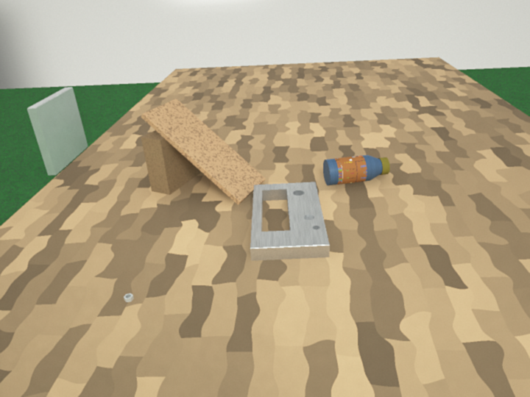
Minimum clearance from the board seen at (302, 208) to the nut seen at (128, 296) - 15.5 cm
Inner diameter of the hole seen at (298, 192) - 1.8 cm
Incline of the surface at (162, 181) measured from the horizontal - 90 deg
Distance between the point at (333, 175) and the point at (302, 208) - 11.2 cm
